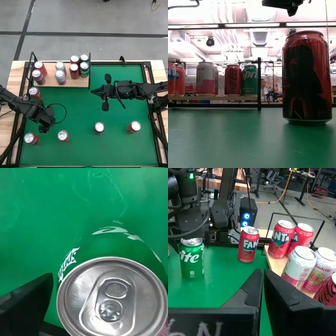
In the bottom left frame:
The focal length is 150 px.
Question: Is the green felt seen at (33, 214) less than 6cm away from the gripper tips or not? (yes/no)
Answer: No.

